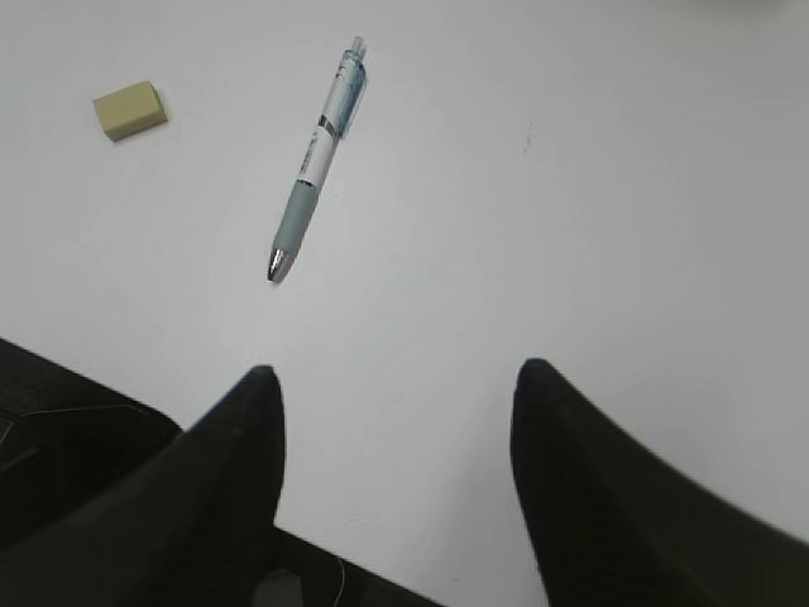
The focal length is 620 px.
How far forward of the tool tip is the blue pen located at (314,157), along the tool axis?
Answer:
about 22.5 centimeters
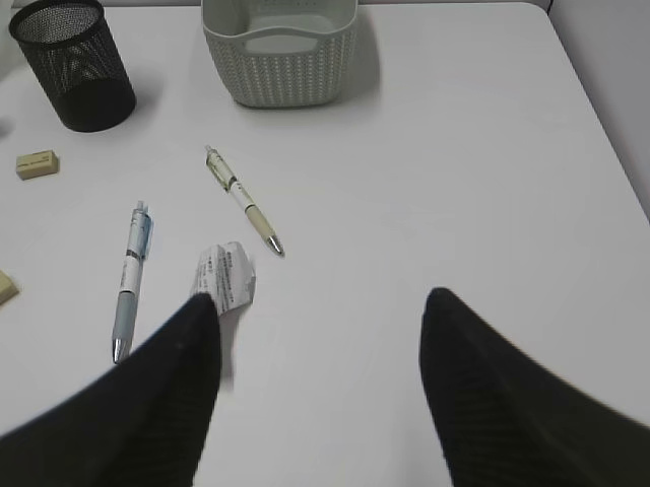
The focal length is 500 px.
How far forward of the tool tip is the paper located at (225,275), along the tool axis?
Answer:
about 21.5 centimeters
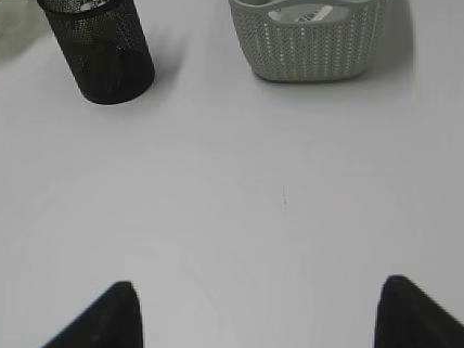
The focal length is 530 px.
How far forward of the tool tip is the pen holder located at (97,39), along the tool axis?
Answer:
about 38.7 centimeters
